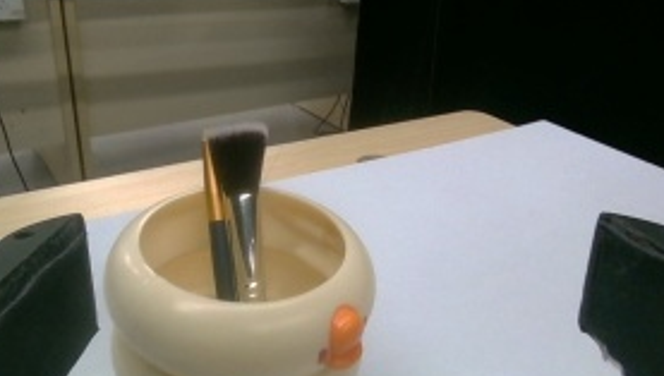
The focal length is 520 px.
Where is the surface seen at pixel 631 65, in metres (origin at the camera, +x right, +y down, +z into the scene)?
(0.574, -0.235, 1.061)

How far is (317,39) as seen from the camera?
182.6 cm

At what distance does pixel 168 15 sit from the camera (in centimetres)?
144.1

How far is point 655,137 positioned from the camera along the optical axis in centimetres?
104.5

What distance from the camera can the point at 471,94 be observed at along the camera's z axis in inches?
57.40

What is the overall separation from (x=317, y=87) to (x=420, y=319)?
167.4 cm

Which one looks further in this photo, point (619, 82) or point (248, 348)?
point (619, 82)

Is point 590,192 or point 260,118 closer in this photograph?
point 590,192

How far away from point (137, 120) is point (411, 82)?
818 millimetres

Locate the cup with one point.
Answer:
[238, 353]

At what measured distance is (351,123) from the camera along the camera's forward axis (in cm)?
154.9

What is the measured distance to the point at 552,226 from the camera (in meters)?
0.44

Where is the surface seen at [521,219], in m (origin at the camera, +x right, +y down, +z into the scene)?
(0.153, 0.026, 0.441)

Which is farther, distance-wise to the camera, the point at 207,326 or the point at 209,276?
the point at 209,276

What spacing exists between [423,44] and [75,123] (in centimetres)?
99.4

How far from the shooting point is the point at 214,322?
6.21 inches

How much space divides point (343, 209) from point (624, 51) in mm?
901

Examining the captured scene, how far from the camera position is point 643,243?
8.5cm
